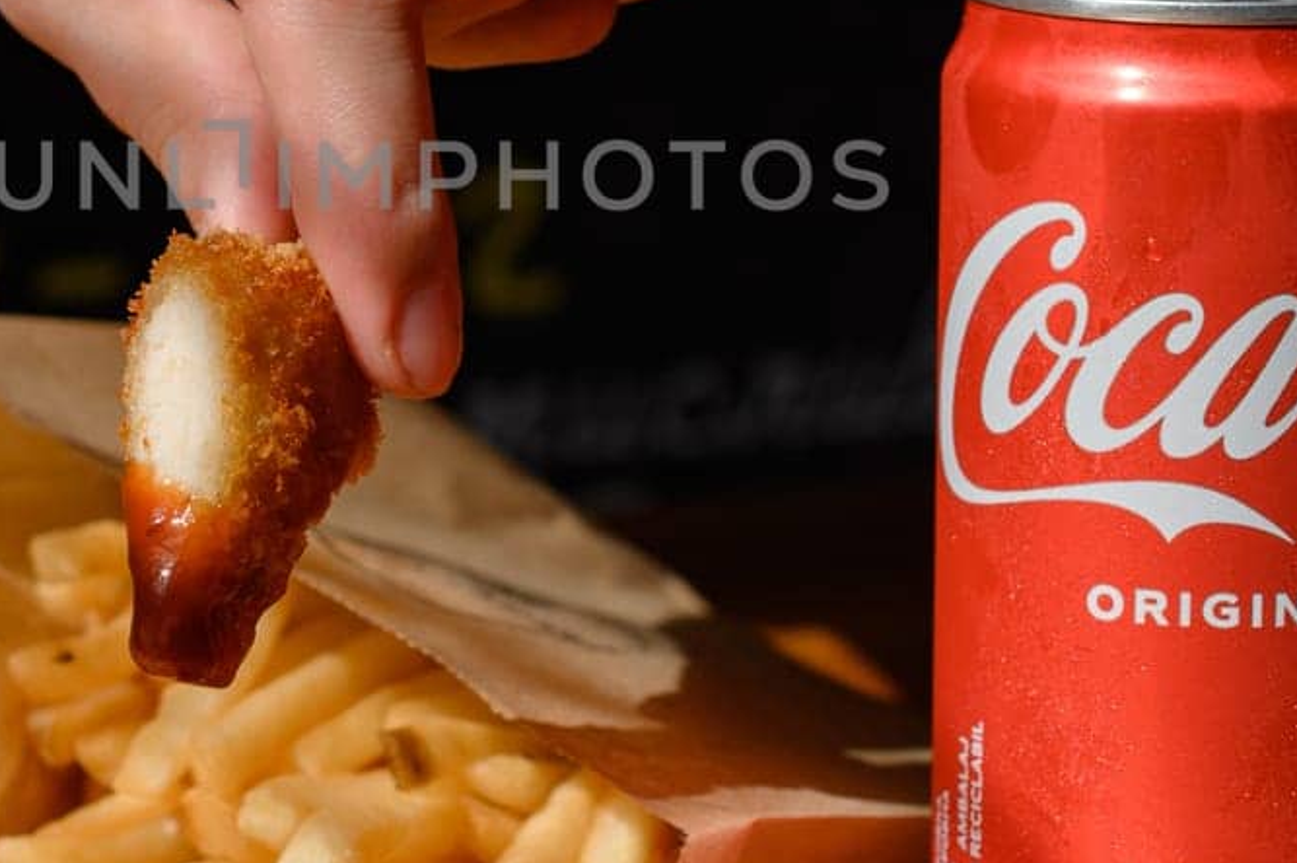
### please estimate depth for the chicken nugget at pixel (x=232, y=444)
From the viewpoint of this photo, the chicken nugget at pixel (x=232, y=444) is 53.5 cm away.

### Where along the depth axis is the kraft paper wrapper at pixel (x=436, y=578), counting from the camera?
The kraft paper wrapper at pixel (x=436, y=578) appears at a camera distance of 62.3 cm.

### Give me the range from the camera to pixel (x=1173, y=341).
From where the picture was taken, pixel (x=1173, y=341) is about 51.8 cm away.

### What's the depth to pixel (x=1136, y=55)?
The distance between the lens and pixel (x=1136, y=55) is 52.0 cm.

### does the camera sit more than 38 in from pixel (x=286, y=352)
No

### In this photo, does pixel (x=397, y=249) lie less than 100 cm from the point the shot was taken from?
Yes

